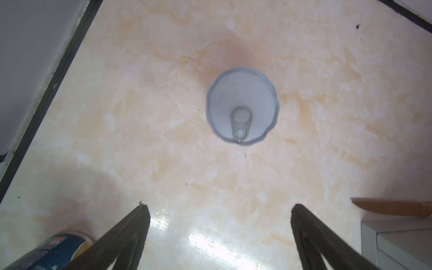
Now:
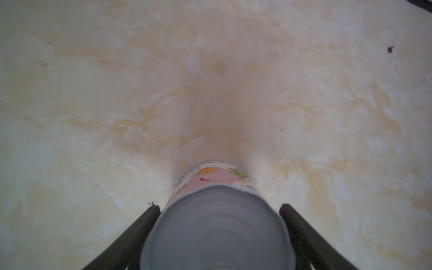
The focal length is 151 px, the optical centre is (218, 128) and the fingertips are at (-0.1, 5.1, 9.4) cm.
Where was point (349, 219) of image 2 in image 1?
[324, 133]
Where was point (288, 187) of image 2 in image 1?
[286, 108]
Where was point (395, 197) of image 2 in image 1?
[354, 122]
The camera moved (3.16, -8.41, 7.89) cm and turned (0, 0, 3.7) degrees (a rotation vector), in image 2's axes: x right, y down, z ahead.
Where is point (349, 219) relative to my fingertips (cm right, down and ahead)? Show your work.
Same point in image 1: (324, 133)
Lens distortion: small
Corrected for the turn = (324, 133) rotated by (0, 0, -3.7) degrees = (324, 126)
Shift in y = 126 - 219 = -93 px
Pixels from centre = 126 - 128 = -2 px
Depth = (focal length × move down - pixels from centre × move ahead) / shift = (151 × (-8.41) - (-2) × 7.89) / (-93) = (-1269.91 - (-15.78)) / (-93) = -1254.13 / (-93) = 13.5 cm
Right of the camera ≈ 11.7 cm
Down from the camera ≈ 7.7 cm
From the fingertips = (right, down, depth) - fingertips = (11.7, 7.7, 13.5) - (-0.1, 5.1, 9.4) = (11.8, 2.6, 4.1) cm
Between the fingers? no
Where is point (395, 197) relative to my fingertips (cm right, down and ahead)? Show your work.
Same point in image 1: (354, 122)
Lens distortion: small
Corrected for the turn = (354, 122) rotated by (0, 0, -3.7) degrees = (353, 113)
Shift in y = 113 - 197 = -84 px
Pixels from centre = 113 - 128 = -15 px
Depth = (focal length × move down - pixels from centre × move ahead) / shift = (151 × (-8.41) - (-15) × 7.89) / (-84) = (-1269.91 - (-118.35)) / (-84) = -1151.56 / (-84) = 13.7 cm
Right of the camera ≈ 16.0 cm
Down from the camera ≈ 5.9 cm
From the fingertips = (right, down, depth) - fingertips = (16.0, 5.9, 13.7) - (-0.1, 5.1, 9.4) = (16.1, 0.8, 4.3) cm
Between the fingers? no
